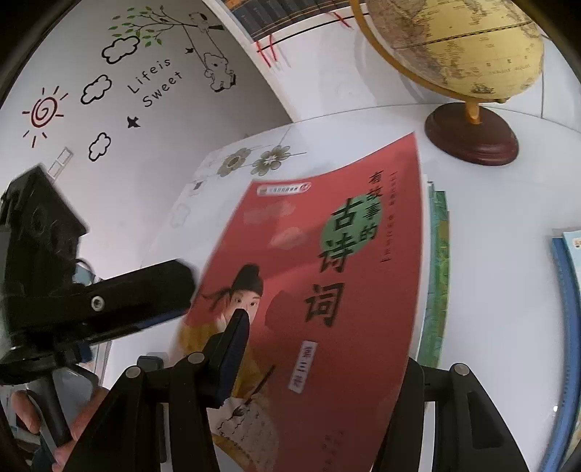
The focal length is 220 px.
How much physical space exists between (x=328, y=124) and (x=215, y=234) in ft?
0.858

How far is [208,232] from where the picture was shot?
0.331 metres

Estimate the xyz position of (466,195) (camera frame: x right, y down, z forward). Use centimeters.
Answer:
(16.8, -6.0, 16.4)

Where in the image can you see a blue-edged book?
(570, 309)

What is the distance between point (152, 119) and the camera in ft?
3.281

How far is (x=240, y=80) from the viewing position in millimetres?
1521

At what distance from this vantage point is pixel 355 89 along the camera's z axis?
283 millimetres

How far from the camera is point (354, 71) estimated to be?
0.252 metres

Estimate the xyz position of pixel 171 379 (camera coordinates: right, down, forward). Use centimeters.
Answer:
(-4.5, 4.5, 6.5)

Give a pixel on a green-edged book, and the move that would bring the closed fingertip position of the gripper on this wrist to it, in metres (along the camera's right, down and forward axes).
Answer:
[437, 275], offset (0.087, -0.025, -0.012)

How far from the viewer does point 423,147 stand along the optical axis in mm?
215

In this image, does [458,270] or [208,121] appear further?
[208,121]

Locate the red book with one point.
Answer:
(326,290)

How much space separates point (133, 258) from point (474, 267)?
1.413m

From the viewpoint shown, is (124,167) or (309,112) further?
(124,167)

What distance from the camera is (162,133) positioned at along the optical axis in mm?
1085

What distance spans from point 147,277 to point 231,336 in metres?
0.046

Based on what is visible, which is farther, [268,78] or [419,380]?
[268,78]

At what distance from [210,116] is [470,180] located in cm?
176.1

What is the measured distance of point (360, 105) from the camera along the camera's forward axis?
0.309 meters
